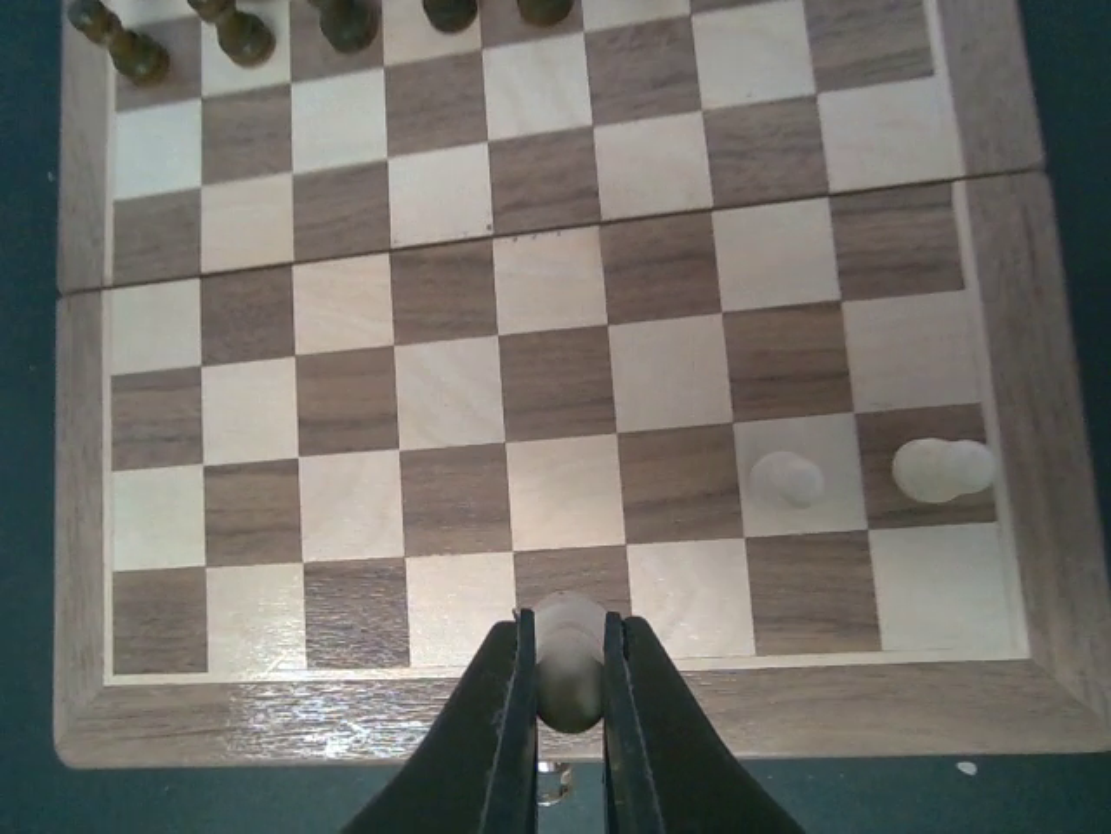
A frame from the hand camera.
- Of the pale pawn @ x=934, y=469 and the square wooden chessboard, which sits deeper in the scene? Reply in plain English.
- The square wooden chessboard is further away.
- how wide the pale pawn @ x=934, y=469 is? Reply in plain English.
- It measures about 0.014 metres.
